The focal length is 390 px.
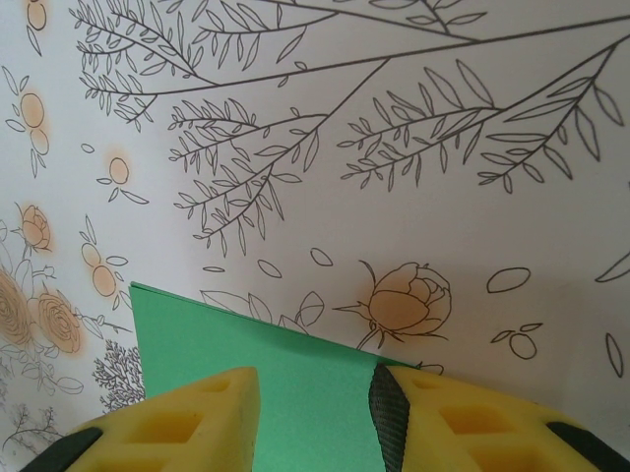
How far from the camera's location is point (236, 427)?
0.227 ft

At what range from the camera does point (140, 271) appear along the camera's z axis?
122 mm

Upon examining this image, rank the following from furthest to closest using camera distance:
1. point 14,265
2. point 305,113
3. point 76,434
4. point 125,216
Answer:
1. point 14,265
2. point 125,216
3. point 305,113
4. point 76,434

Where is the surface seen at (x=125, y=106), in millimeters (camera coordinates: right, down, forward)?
(-54, -36, 107)

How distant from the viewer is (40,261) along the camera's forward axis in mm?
149

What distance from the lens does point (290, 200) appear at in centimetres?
9.0

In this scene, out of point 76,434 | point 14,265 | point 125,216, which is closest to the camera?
point 76,434

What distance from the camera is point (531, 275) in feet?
0.233

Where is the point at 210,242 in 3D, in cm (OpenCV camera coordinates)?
(-2.9, 0.2, 10.5)

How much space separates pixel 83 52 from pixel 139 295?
0.075 meters

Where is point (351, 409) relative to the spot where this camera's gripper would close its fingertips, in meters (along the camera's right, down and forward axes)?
(0.008, 0.009, 0.005)

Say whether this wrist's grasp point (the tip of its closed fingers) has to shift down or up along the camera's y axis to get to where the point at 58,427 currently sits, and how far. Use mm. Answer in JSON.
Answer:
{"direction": "down", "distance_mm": 56}

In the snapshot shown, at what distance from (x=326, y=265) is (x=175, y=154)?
0.051m

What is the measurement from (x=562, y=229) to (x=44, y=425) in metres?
0.234

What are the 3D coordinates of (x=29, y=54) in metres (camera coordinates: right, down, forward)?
(-0.091, -0.057, 0.119)

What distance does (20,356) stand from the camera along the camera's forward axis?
0.588 ft

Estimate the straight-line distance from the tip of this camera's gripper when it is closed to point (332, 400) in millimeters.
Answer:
11

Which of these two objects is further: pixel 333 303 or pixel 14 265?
pixel 14 265

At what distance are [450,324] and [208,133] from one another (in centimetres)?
7.3

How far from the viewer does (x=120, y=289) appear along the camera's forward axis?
130mm

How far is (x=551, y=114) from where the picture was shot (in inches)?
2.49

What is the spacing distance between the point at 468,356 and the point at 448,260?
2.2cm

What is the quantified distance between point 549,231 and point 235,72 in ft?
0.240

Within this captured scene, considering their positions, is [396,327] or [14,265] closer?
[396,327]

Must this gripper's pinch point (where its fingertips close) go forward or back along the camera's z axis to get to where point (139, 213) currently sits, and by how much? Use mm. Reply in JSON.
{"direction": "forward", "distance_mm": 22}

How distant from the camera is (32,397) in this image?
0.185 m

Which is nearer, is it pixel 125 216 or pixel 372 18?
pixel 372 18
